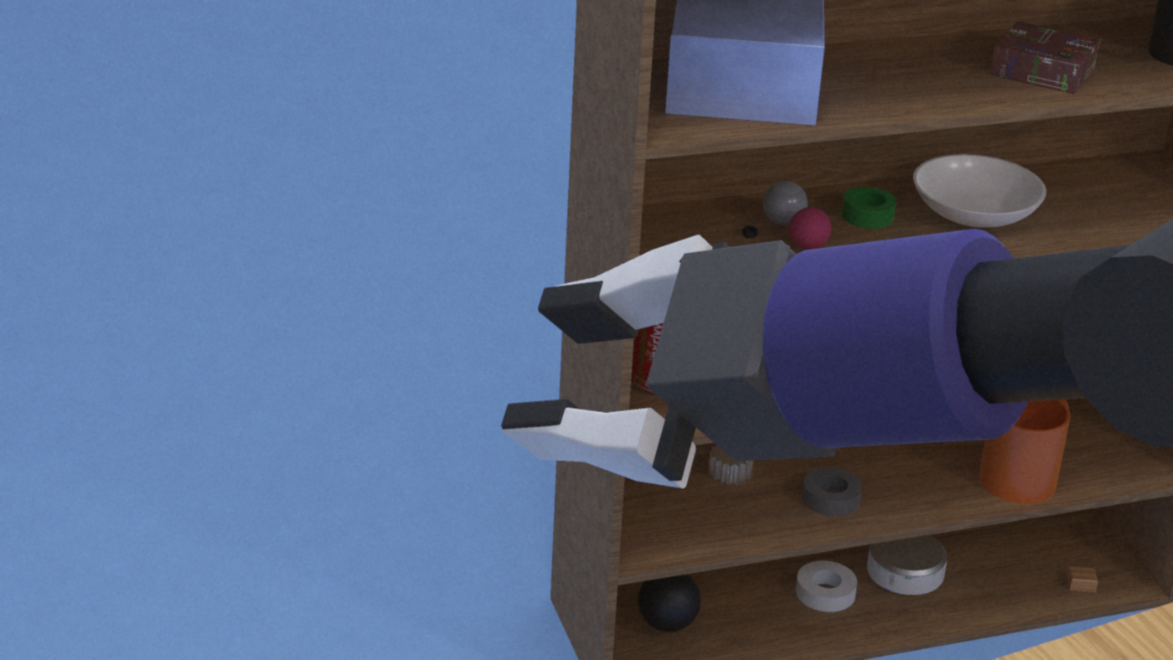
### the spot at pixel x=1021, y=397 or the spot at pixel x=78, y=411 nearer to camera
The spot at pixel x=1021, y=397

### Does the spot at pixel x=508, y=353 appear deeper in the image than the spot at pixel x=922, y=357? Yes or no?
Yes

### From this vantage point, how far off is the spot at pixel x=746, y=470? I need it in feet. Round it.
7 feet

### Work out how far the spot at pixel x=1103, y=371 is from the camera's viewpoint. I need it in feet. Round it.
2 feet

